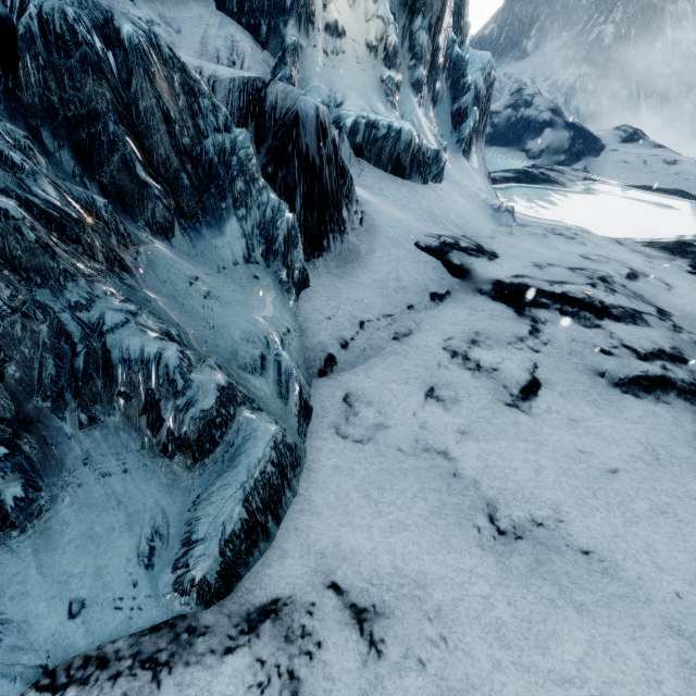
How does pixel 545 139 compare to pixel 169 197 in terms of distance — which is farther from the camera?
pixel 545 139

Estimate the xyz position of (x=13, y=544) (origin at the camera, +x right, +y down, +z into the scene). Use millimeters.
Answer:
(-2434, 1429, 2533)

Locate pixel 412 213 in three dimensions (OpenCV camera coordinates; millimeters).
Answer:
(1888, -3920, 10156)

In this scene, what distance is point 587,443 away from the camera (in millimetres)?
4770

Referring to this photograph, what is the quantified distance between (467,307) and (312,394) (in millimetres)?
4210

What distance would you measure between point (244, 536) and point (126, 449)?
126 centimetres

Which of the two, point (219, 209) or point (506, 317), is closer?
point (219, 209)

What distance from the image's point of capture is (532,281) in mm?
8125

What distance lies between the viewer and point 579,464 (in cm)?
446

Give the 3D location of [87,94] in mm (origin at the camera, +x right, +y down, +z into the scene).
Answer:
(-2757, -2688, 3684)

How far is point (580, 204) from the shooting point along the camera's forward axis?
855 inches

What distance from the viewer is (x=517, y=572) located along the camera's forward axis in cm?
339

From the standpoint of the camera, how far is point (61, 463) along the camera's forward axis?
273 cm

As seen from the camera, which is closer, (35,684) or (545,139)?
(35,684)

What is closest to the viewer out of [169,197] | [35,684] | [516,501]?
[35,684]

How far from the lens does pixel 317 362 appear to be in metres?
5.28

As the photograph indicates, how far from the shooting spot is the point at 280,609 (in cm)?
286

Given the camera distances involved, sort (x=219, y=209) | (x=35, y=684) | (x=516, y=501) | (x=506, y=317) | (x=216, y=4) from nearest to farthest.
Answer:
(x=35, y=684)
(x=516, y=501)
(x=219, y=209)
(x=506, y=317)
(x=216, y=4)

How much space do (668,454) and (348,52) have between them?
14380 mm

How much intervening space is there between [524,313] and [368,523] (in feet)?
18.3

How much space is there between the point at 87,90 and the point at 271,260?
263 centimetres

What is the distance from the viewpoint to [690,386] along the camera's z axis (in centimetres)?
595

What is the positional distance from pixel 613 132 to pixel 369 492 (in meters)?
51.5
